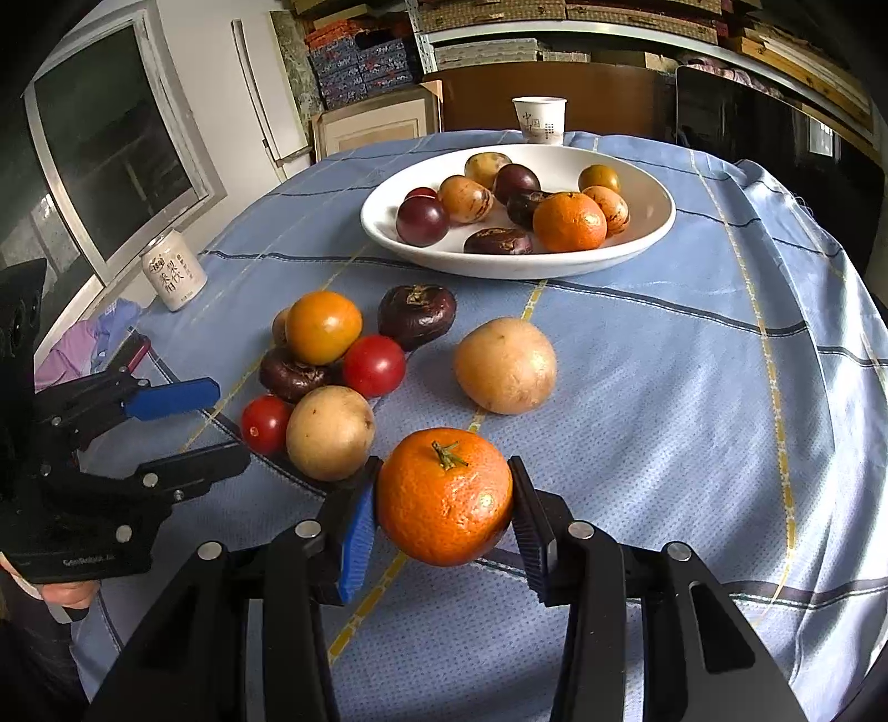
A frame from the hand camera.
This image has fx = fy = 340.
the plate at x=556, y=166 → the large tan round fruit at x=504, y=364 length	29cm
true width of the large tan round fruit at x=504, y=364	4cm
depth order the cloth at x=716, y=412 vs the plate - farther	the plate
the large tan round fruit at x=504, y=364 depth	14cm
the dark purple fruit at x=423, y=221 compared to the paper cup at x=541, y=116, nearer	the dark purple fruit
